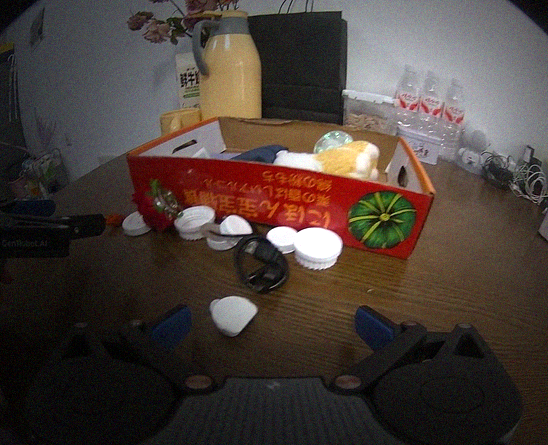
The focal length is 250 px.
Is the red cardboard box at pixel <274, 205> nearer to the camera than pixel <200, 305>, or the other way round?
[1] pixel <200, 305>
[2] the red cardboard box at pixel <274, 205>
1
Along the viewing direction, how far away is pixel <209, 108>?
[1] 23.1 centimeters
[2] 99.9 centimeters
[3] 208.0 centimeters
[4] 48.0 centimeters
4
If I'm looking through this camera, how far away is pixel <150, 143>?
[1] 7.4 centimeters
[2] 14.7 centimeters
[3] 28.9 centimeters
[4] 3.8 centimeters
3
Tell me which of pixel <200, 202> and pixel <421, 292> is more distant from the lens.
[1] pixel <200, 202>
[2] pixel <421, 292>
1
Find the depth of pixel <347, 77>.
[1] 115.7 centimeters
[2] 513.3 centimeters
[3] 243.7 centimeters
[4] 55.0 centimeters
4
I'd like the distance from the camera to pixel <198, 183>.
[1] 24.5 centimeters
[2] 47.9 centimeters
1
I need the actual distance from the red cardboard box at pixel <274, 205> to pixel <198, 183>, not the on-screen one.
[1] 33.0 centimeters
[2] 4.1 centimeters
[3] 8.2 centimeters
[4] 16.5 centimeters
3
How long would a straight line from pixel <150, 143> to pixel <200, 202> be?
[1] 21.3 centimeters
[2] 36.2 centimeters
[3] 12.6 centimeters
3
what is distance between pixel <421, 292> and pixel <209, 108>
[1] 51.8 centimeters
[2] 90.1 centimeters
1
